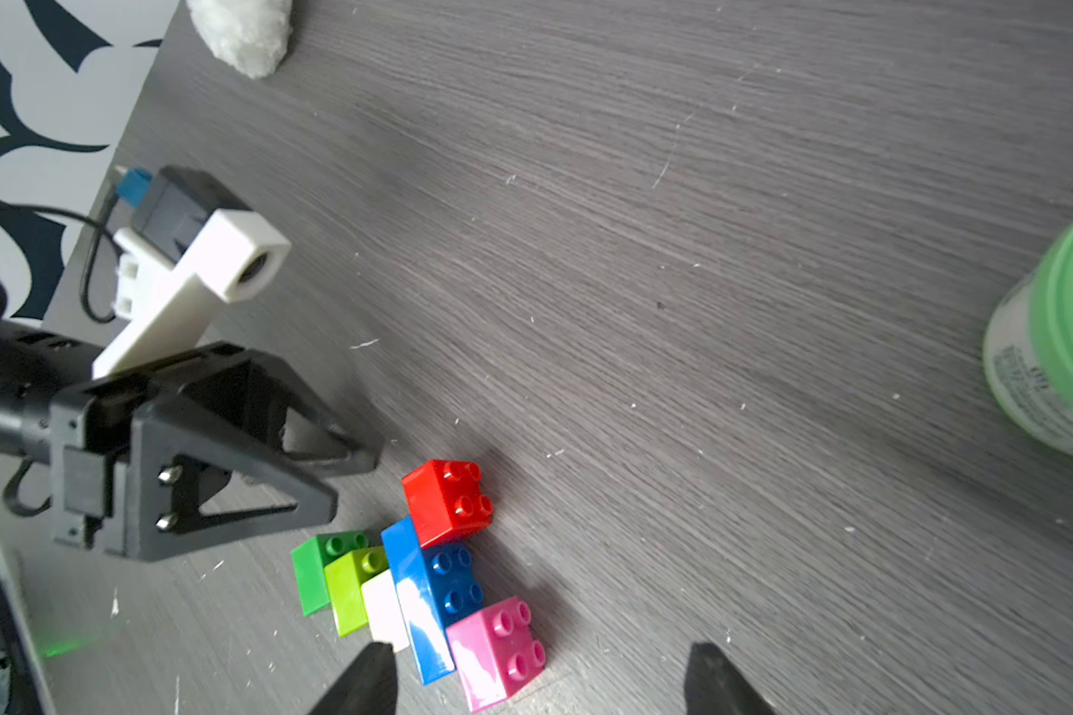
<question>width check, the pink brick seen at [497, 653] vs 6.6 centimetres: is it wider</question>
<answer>No</answer>
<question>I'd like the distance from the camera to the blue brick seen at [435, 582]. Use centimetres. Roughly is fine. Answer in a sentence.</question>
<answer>It's about 21 centimetres away.</answer>
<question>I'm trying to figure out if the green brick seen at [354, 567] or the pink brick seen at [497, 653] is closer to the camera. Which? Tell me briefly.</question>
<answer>Looks like the pink brick.</answer>
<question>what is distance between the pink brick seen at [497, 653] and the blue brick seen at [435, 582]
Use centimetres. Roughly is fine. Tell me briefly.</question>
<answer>About 4 centimetres, straight-line.</answer>
